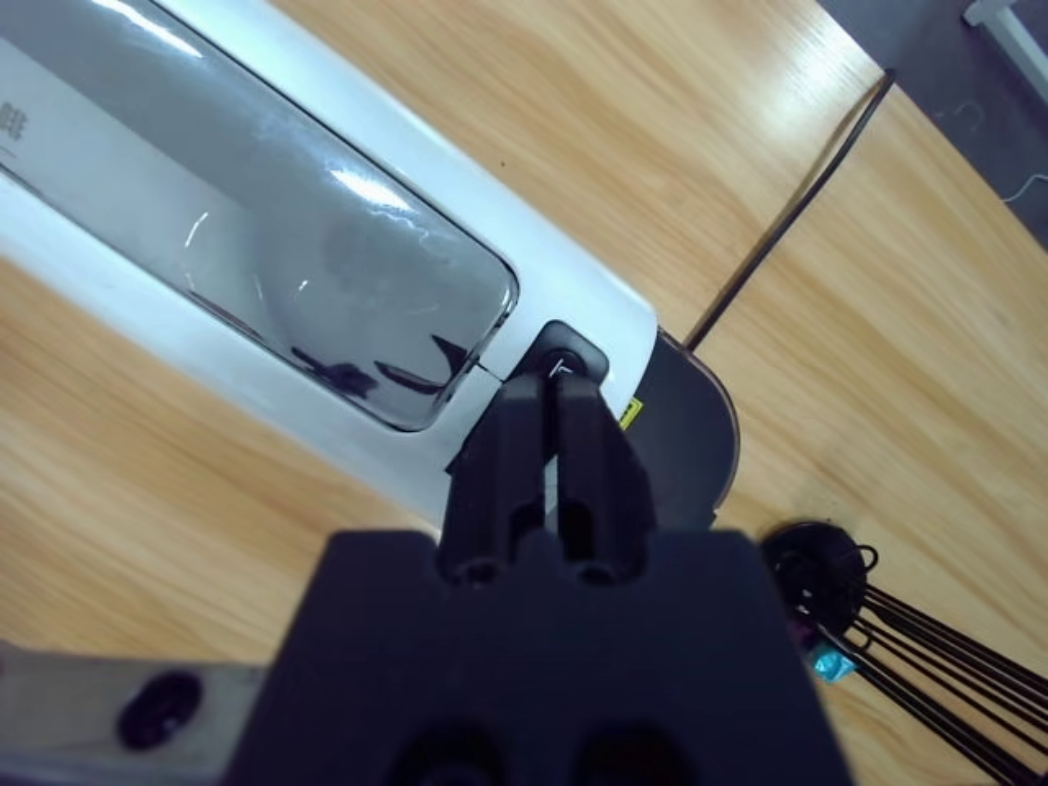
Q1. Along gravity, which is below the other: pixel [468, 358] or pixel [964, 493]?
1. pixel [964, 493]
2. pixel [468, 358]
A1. 1

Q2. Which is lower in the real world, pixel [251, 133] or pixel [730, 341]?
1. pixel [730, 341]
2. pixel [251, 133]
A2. 1

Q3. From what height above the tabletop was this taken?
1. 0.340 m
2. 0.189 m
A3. 1

